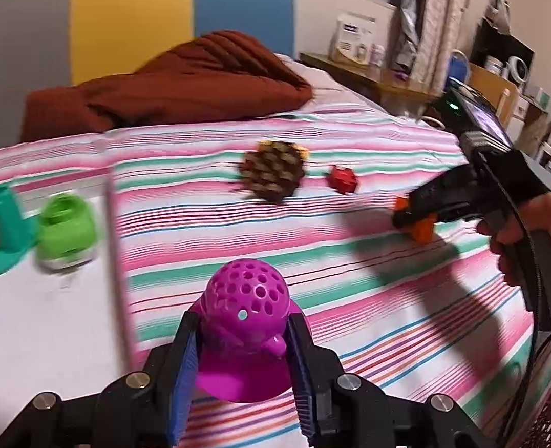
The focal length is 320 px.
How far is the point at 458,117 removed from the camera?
8.58 inches

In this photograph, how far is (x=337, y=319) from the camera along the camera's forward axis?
0.213 m

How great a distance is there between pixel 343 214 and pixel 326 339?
16.1cm

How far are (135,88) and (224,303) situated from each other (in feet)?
1.495

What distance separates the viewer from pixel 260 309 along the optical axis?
0.328 ft

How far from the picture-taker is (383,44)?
144.1 cm

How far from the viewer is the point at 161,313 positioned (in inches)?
7.42

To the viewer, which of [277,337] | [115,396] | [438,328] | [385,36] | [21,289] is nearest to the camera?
[115,396]

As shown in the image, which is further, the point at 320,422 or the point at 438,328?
the point at 438,328

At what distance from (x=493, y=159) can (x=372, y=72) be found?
3.728 ft

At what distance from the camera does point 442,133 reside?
698mm

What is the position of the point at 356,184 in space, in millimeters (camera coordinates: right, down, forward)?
(97, -47, 365)

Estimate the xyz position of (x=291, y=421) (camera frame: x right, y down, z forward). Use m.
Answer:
(0.011, 0.106, 0.147)

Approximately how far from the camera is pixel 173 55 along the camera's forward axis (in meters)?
0.595

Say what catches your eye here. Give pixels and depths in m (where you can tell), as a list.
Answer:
- brown blanket [168,89]: 0.430 m
- cluttered desk [388,79]
- purple perforated ball-shaped toy [245,315]: 0.098 m
- white board [40,341]: 0.148 m

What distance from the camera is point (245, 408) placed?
14.9 centimetres

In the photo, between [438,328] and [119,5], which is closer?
[438,328]

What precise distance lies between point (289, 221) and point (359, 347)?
140 millimetres
